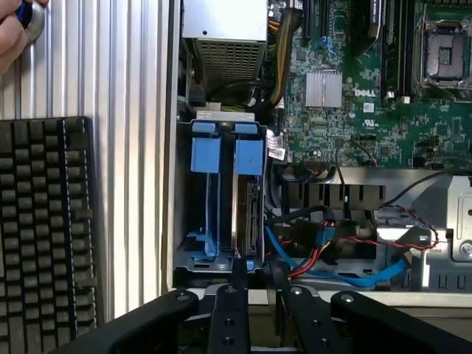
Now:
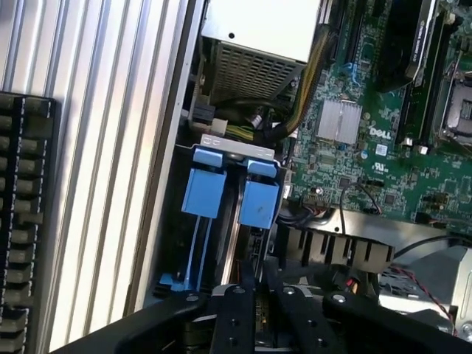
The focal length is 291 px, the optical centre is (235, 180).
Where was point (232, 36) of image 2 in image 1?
[205, 33]
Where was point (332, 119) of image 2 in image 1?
[317, 89]
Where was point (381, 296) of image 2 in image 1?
[379, 229]
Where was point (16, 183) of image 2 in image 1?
[68, 188]
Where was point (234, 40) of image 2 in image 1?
[208, 36]
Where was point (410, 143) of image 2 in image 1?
[392, 96]
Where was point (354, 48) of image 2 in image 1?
[325, 22]
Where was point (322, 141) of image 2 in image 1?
[312, 109]
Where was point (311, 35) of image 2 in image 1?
[265, 17]
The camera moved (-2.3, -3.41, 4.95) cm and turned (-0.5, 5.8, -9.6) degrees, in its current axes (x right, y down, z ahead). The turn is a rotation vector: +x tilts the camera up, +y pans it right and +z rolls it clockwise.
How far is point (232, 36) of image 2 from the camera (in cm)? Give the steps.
In image 1: (205, 33)
Lens distortion: small
Without the rotation = (205, 33) rotated by (0.5, -5.8, 9.6) degrees = (201, 23)
Shift in x = 201 − 232 = -31 px
Pixels from centre = 201 − 235 = -34 px
Depth = (focal length × move right − pixels from centre × move ahead) / shift = (291 × (-2.3) − (-34) × 4.95) / (-31) = (-669.3 − (-168.3)) / (-31) = -501 / (-31) = 16.2 cm
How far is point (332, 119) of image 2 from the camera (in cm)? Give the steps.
In image 1: (317, 89)
Lens distortion: small
Without the rotation = (317, 89) rotated by (0.5, -5.8, 9.6) degrees = (300, 101)
Shift in x = 300 − 332 = -32 px
Pixels from centre = 300 − 235 = 65 px
Depth = (focal length × move right − pixels from centre × move ahead) / shift = (291 × (-2.3) − 65 × 4.95) / (-32) = (-669.3 − 321.75) / (-32) = -991.05 / (-32) = 31.0 cm
